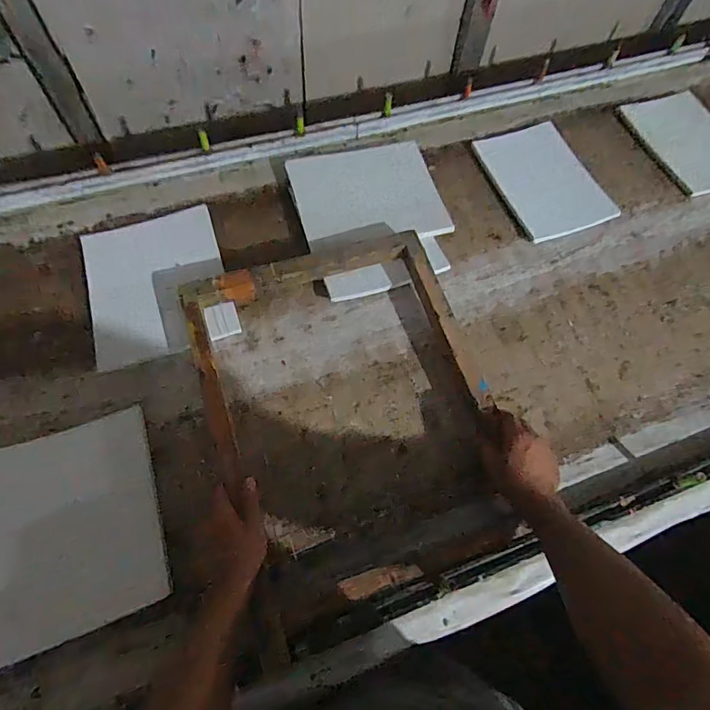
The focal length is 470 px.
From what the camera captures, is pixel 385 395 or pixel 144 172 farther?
pixel 144 172

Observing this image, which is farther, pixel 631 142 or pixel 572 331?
pixel 631 142

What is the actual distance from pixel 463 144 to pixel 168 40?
682mm

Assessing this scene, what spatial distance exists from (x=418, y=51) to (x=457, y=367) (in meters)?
0.980

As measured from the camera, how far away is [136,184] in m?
0.847

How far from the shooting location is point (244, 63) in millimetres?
1115

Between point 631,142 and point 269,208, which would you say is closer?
point 269,208

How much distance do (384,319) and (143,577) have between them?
51.2cm

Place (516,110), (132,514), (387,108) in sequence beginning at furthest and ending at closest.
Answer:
(516,110) → (387,108) → (132,514)

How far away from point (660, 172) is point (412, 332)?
644mm

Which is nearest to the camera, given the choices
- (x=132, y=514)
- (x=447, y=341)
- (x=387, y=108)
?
(x=132, y=514)

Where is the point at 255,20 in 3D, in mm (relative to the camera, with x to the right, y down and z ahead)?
(-223, -752, 1048)

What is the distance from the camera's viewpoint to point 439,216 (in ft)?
2.810

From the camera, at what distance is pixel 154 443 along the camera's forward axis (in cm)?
67.6

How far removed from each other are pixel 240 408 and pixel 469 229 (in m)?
0.521

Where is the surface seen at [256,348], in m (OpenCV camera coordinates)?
(-0.159, -0.010, 0.756)

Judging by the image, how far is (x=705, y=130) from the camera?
1.010 meters

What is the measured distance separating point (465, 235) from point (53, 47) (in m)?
0.913

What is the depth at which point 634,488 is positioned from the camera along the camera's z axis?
2.147 feet

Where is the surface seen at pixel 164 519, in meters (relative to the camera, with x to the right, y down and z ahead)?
(-0.255, 0.220, 0.625)

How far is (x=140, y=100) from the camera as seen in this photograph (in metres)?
1.095

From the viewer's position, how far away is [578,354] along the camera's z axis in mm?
772

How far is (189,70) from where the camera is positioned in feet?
3.563
